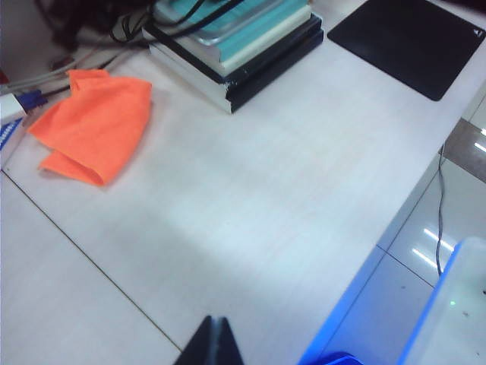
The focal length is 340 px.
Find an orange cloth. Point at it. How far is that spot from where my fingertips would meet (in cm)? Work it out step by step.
Where the fingertips would meet: at (215, 321), depth ≈ 9.5 cm
Orange cloth: at (93, 128), depth ≈ 53.4 cm
Forward = object depth − fingertip depth = 53.4 − 9.5 = 43.9 cm
Right of the fingertips ≈ -23.1 cm
Down from the fingertips ≈ -12.2 cm
Total distance = √(forward² + right² + down²) = √(43.9² + (-23.1)² + (-12.2)²) = 51.1 cm
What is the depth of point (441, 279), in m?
0.535
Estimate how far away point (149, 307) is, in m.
0.439
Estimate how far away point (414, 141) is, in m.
0.629
